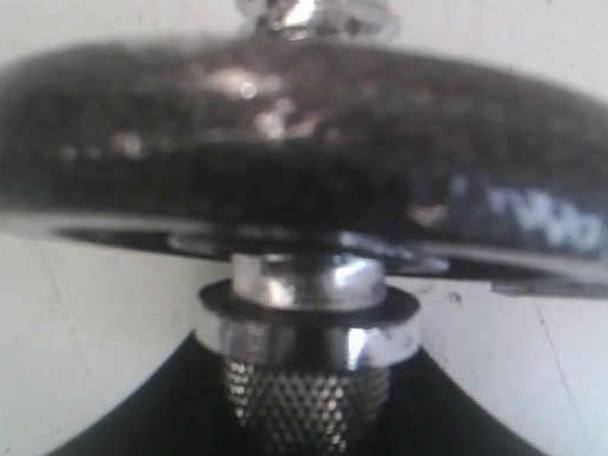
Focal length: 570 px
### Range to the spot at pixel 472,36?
13.4 centimetres.

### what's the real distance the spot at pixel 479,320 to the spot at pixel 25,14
12.1 centimetres.

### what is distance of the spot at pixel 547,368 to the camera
13.9 centimetres.

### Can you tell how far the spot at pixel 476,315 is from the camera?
13.6 centimetres.

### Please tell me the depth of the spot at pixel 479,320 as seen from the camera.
13.6 centimetres.

